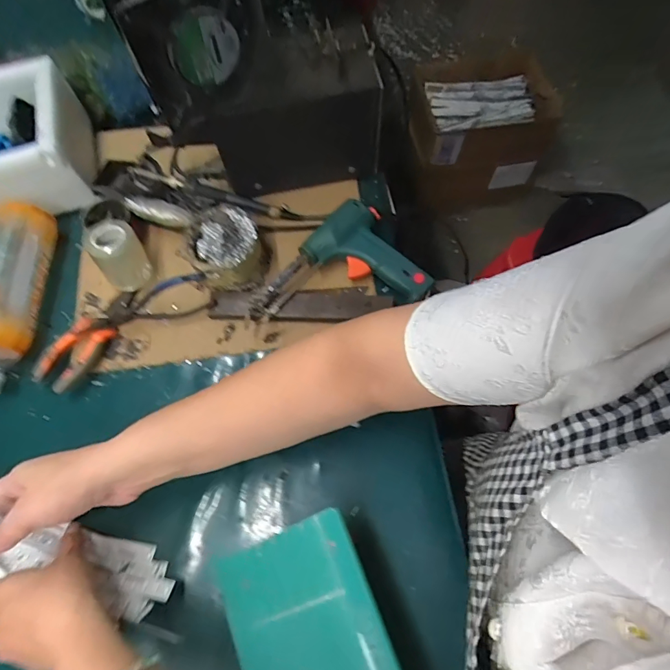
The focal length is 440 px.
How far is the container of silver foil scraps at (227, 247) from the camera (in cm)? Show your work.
Edges: (227, 205), (227, 290)
Physical size ≈ 9.7 cm
Size in pixels = 290 − 205 = 85 px
Depth = focal length × physical size / size in pixels = 440 × 9.7 / 85 = 50.2 cm
